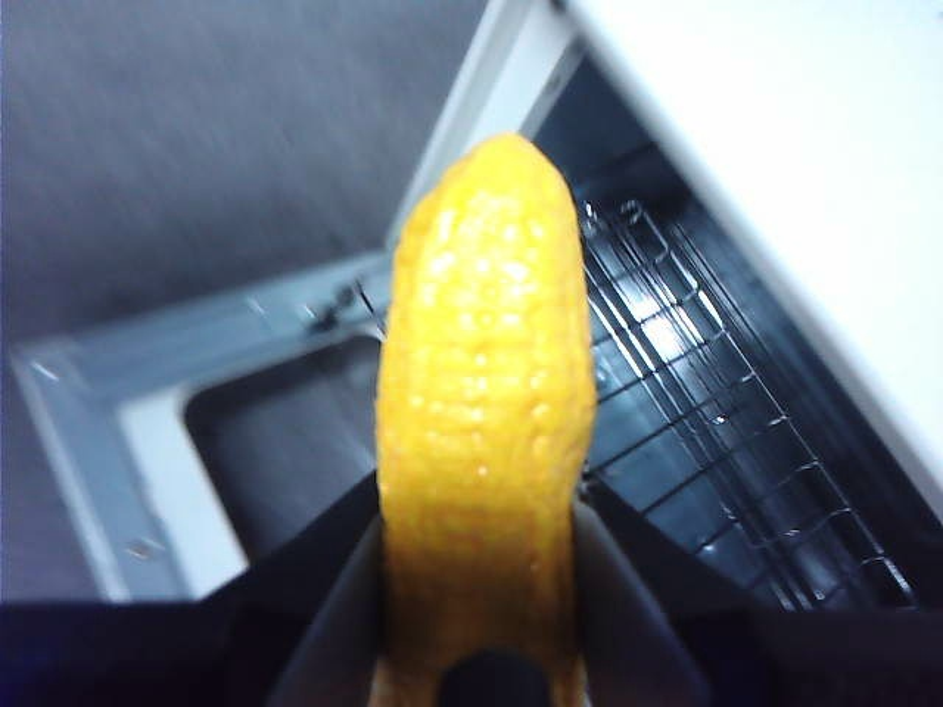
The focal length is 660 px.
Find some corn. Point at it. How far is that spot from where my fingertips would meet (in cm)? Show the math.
Where the fingertips would meet: at (482, 479), depth ~ 13.4 cm
Corn: at (486, 367), depth ~ 9.5 cm
Forward = object depth - fingertip depth = 9.5 - 13.4 = -3.9 cm
Right of the fingertips ~ 0.1 cm
Down from the fingertips ~ -2.4 cm
Total distance = sqrt(forward**2 + right**2 + down**2) = sqrt((-3.9)**2 + 0.1**2 + (-2.4)**2) = 4.6 cm
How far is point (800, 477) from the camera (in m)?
0.38
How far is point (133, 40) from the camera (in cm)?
36.2
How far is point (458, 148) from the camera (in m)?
0.26
